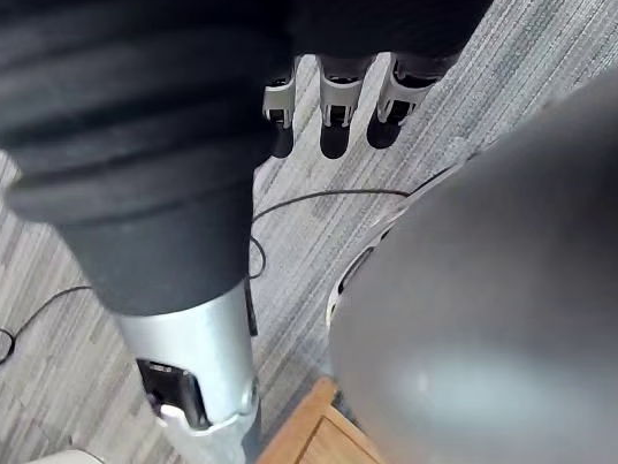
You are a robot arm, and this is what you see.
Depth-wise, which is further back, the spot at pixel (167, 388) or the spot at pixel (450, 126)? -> the spot at pixel (450, 126)
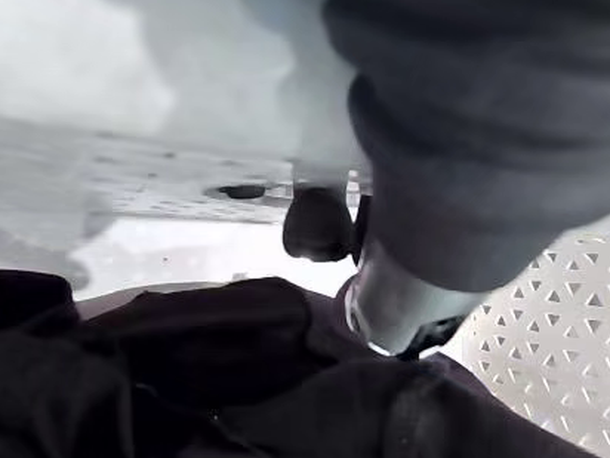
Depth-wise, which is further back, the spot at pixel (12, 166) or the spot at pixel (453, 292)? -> the spot at pixel (12, 166)
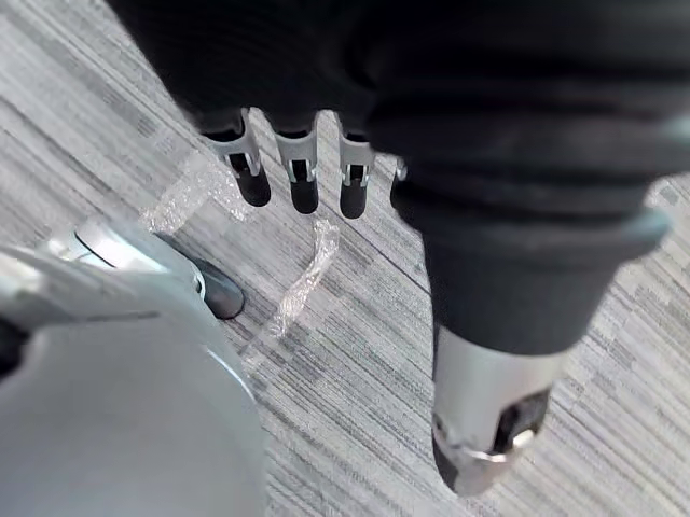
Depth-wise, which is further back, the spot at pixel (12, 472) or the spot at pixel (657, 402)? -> the spot at pixel (657, 402)
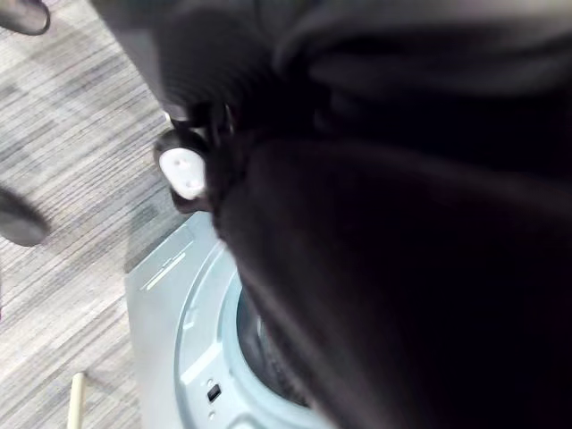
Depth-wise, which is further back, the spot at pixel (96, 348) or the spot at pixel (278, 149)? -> the spot at pixel (96, 348)
